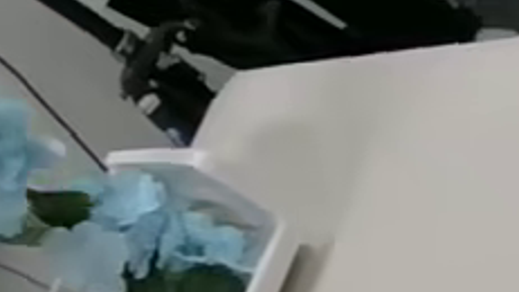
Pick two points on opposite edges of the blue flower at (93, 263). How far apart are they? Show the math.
Real size ≈ 5.8 cm
Edges: (55, 263), (126, 263)
Apparent size = 126 - 55 = 71 px
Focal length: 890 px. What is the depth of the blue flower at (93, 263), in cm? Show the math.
Depth = focal length * real size / apparent size = 890 * 5.8 / 71 = 72.7 cm
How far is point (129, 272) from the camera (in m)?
0.764
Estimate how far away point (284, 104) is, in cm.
91.3
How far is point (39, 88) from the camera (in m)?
2.288
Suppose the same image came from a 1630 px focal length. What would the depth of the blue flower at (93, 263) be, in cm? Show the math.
Depth = focal length * real size / apparent size = 1630 * 5.8 / 71 = 133.2 cm
